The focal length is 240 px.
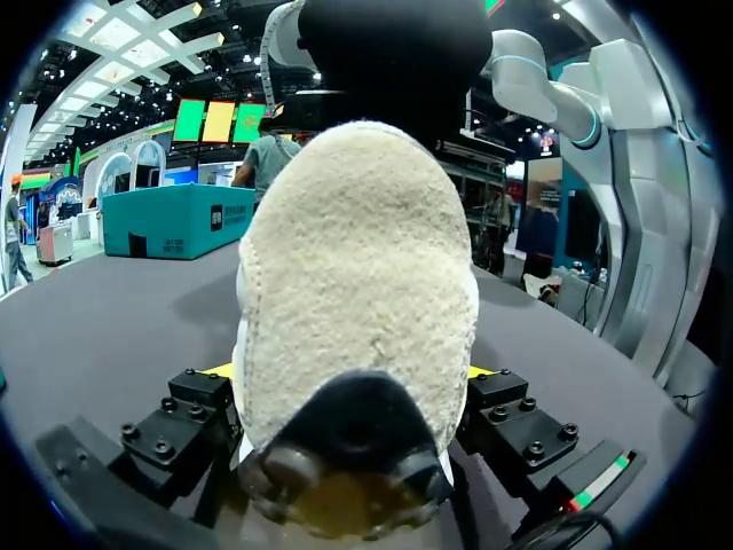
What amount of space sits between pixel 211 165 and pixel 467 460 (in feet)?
18.333

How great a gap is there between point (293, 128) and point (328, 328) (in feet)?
0.342

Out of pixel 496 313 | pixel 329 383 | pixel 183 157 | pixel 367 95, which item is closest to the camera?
pixel 329 383

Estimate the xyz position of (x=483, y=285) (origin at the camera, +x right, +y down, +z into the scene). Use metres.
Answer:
(0.223, 0.020, 0.394)

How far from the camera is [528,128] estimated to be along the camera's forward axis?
303.1 cm

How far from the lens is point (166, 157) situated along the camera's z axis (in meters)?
3.651

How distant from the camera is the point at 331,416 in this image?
0.043 metres

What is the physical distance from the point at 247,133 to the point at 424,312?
559.7cm

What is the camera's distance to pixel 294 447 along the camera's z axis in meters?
0.041

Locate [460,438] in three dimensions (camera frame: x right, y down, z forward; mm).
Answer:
(37, 60, 68)

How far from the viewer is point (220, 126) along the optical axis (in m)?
3.954

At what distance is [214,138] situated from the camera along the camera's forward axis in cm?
398.2

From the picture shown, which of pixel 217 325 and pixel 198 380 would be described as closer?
pixel 198 380

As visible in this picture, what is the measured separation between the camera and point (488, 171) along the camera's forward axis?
7.375ft

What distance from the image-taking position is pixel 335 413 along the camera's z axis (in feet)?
0.142

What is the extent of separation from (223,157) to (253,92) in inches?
66.88

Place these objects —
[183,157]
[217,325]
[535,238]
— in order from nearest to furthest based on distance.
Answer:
[217,325], [535,238], [183,157]

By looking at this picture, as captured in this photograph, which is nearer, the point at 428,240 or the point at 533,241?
the point at 428,240

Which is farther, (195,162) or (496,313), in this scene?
(195,162)

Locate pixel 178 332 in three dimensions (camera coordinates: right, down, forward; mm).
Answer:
(-153, 49, 159)

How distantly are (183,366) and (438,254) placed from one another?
0.555 feet

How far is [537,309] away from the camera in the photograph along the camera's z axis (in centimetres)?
29.5

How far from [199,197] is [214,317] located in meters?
0.295
